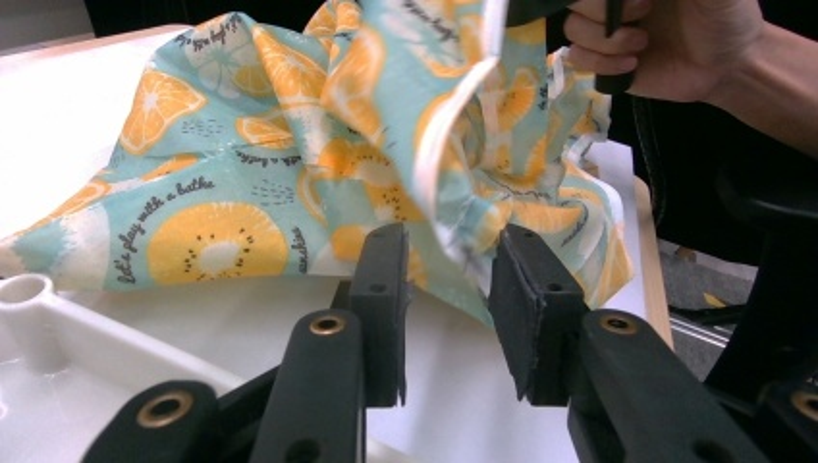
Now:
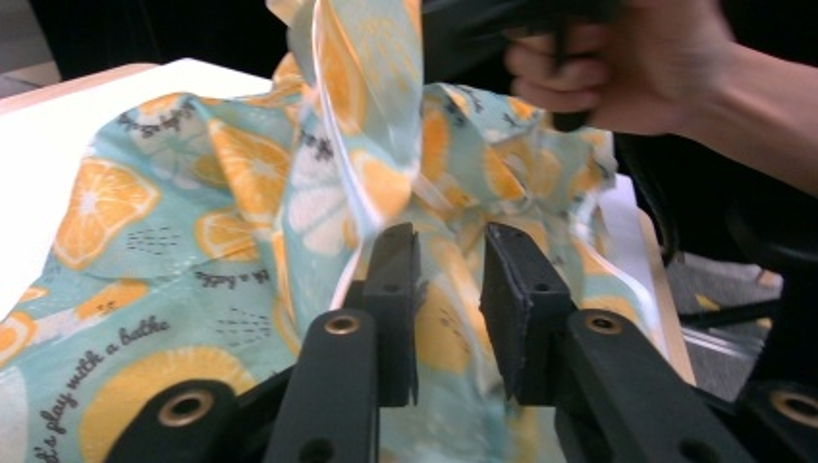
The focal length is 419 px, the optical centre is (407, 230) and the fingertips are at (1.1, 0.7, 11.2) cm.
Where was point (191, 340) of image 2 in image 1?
[232, 197]
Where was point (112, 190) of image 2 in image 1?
[169, 92]
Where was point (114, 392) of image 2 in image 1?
[172, 227]
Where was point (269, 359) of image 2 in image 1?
[292, 216]
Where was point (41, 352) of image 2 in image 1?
[117, 196]
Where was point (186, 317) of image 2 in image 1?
[227, 181]
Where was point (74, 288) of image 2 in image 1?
[136, 168]
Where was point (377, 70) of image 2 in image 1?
out of view
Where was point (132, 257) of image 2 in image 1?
[185, 138]
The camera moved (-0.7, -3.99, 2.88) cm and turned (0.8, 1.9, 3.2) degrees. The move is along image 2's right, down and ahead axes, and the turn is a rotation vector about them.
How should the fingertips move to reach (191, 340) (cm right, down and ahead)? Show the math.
Match in image 1: (232, 197)
Lens distortion: small
Without the rotation = (232, 197) rotated by (-0.8, -1.9, -3.2) degrees = (214, 213)
Parallax in y = 213 - 340 = -127 px
Pixels from centre = 213 - 230 = -17 px
Depth = (focal length * move down - pixels from centre * move ahead) / parallax = (419 * (-3.99) - (-17) * 2.88) / (-127) = (-1671.81 - (-48.96)) / (-127) = -1622.85 / (-127) = 12.8 cm
Right of the camera = (x - centre x) * depth / focal length = (191 - 407) * 12.8 / 419 = -6.6 cm
Down from the camera = (y - centre y) * depth / focal length = (340 - 230) * 12.8 / 419 = 3.4 cm
Offset = (right, down, depth) - fingertips = (-6.6, 3.4, 12.8) - (1.1, 0.7, 11.2) = (-7.7, 2.7, 1.6) cm
Would the fingertips close on that exact spot? no
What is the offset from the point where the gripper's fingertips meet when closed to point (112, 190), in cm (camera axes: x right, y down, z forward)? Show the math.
Match in image 1: (169, 92)
Lens distortion: small
Without the rotation = (169, 92) rotated by (-0.8, -1.9, -3.2) degrees = (144, 110)
Parallax in y = 110 - 190 = -80 px
Pixels from centre = 110 - 230 = -120 px
Depth = (focal length * move down - pixels from centre * move ahead) / parallax = (419 * (-3.99) - (-120) * 2.88) / (-80) = (-1671.81 - (-345.6)) / (-80) = -1326.21 / (-80) = 16.6 cm
Right of the camera = (x - centre x) * depth / focal length = (112 - 407) * 16.6 / 419 = -11.7 cm
Down from the camera = (y - centre y) * depth / focal length = (190 - 230) * 16.6 / 419 = -1.6 cm
Offset = (right, down, depth) - fingertips = (-11.7, -1.6, 16.6) - (1.1, 0.7, 11.2) = (-12.8, -2.3, 5.4) cm
Would the fingertips close on that exact spot? no
